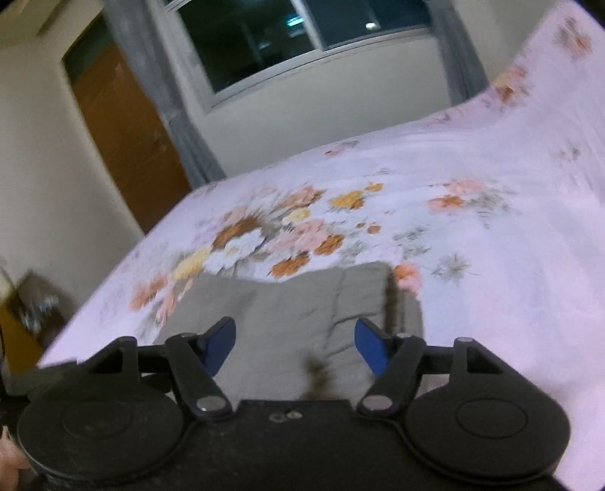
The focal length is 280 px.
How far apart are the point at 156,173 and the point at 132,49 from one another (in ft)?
3.429

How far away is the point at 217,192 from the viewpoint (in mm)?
1082

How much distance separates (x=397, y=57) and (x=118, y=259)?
2.701 m

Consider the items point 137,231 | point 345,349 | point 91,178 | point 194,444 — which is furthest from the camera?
point 137,231

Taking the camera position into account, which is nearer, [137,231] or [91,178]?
[91,178]

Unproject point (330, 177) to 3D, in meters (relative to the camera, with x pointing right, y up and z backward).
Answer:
(0.088, 0.195, -0.689)

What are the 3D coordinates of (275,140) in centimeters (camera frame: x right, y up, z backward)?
(-12.8, 74.6, -172.8)

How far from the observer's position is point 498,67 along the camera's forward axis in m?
1.084

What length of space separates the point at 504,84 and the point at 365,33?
3.973 feet

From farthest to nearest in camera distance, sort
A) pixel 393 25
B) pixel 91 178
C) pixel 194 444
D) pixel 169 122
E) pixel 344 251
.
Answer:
pixel 91 178 > pixel 169 122 > pixel 393 25 > pixel 344 251 > pixel 194 444

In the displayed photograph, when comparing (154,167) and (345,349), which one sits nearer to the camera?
(345,349)

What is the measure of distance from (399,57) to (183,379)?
1.829 m

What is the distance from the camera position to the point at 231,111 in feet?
5.506

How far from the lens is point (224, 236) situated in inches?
25.37

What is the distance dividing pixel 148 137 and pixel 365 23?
1751 mm

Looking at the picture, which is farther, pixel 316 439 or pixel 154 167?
pixel 154 167

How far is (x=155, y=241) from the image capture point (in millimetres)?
858

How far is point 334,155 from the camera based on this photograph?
2.819 feet

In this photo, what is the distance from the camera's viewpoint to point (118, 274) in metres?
0.750

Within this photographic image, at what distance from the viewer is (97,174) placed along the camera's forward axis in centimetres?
204.3

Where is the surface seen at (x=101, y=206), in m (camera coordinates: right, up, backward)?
(-1.755, 0.445, -2.086)

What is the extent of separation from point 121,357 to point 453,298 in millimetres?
281

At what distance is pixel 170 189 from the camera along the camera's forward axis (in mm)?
2079
